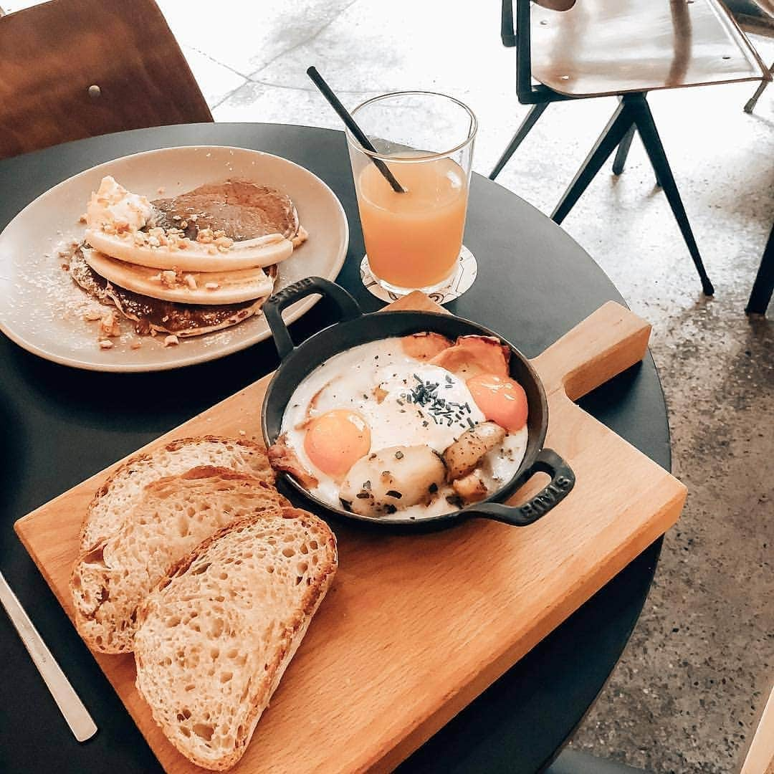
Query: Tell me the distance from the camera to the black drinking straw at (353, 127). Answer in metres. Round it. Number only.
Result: 0.74
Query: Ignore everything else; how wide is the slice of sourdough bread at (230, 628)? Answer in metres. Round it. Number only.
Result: 0.07
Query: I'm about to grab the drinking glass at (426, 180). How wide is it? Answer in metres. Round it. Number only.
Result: 0.07
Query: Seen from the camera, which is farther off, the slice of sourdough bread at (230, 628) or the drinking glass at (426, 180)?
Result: drinking glass
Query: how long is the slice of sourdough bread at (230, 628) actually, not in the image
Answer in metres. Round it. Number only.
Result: 0.13
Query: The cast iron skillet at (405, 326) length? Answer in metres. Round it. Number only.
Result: 0.20
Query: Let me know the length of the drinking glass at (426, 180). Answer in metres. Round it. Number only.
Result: 0.13
